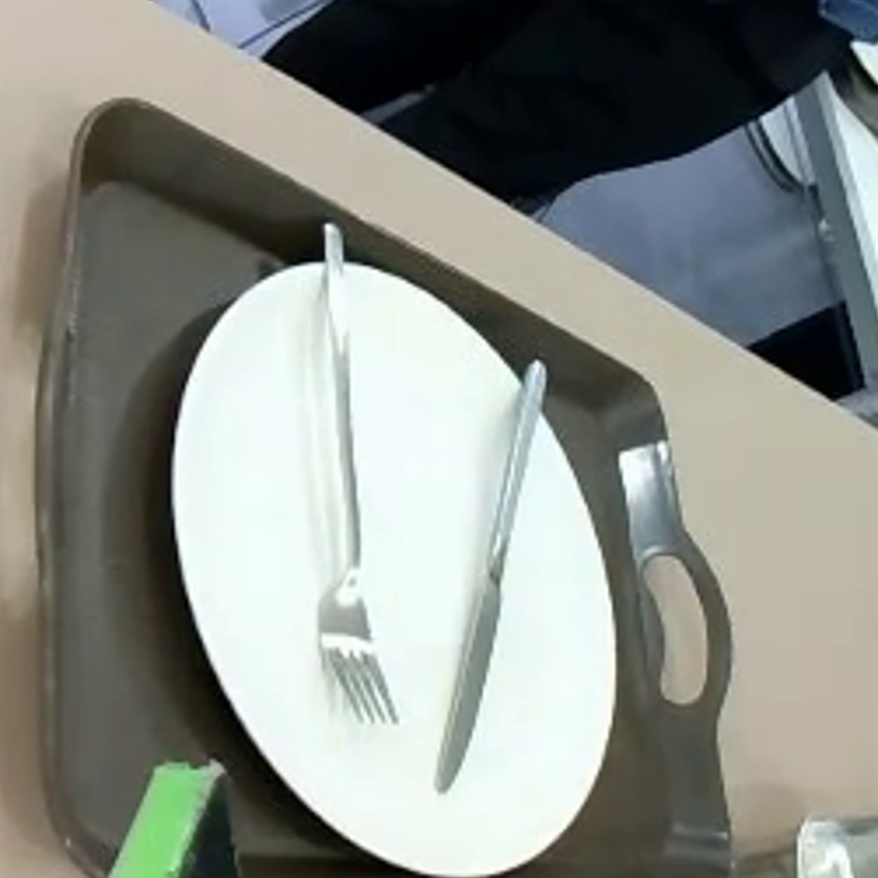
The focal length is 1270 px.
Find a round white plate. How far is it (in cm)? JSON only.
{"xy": [439, 393], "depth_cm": 56.2}
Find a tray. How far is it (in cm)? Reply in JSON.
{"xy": [173, 225], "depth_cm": 47.5}
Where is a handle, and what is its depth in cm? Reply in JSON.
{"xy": [529, 383], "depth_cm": 60.3}
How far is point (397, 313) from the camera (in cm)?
54.9
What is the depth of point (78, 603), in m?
0.39
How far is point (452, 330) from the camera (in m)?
0.57
